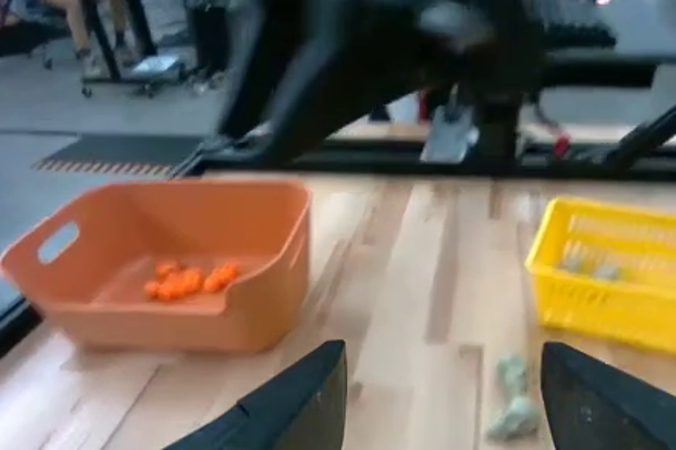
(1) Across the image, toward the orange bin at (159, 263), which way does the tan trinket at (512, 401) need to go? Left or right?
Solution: left
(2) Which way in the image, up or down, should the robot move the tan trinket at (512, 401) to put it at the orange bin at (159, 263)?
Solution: up
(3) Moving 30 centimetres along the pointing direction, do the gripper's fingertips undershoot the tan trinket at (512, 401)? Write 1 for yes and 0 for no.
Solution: 0
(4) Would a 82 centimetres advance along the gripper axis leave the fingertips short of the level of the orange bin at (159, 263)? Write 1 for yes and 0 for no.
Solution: 0
